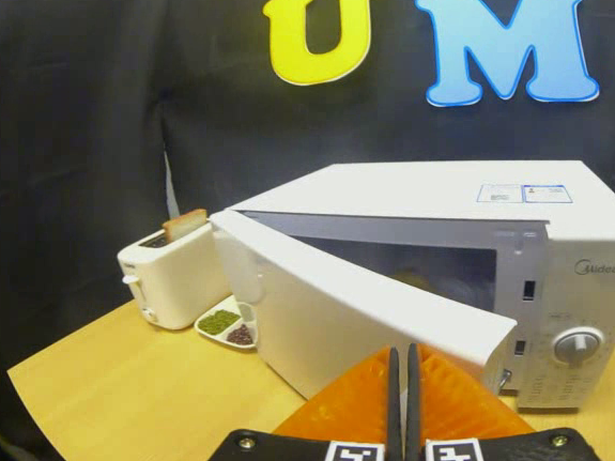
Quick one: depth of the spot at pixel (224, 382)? about 42.7 centimeters
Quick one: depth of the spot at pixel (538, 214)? about 20.9 centimeters
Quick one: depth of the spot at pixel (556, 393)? about 22.4 centimeters
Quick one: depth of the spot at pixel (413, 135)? about 66.8 centimeters
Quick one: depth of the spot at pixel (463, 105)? about 58.7 centimeters
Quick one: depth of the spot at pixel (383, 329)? about 15.2 centimeters
